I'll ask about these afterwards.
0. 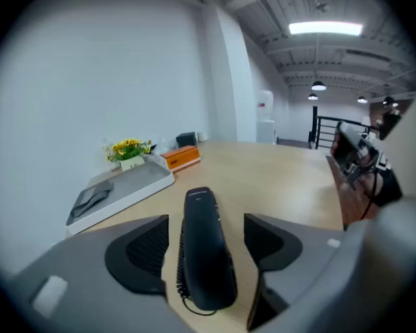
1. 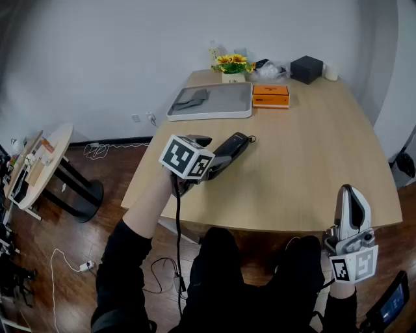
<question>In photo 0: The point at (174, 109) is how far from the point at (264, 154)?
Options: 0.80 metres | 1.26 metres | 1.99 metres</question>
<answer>0.80 metres</answer>
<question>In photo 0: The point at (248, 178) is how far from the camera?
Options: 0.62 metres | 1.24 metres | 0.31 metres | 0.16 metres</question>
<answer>0.31 metres</answer>
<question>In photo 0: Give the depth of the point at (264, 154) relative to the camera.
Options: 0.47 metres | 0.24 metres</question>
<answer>0.47 metres</answer>
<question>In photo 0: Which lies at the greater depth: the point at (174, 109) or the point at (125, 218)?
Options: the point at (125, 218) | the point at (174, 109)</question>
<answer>the point at (174, 109)</answer>
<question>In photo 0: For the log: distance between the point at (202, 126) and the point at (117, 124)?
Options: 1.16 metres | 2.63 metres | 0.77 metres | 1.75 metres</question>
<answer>0.77 metres</answer>
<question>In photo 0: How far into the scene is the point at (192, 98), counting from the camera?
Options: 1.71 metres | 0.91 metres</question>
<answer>0.91 metres</answer>
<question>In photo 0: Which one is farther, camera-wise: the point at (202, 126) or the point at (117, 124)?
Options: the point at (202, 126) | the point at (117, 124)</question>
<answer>the point at (202, 126)</answer>
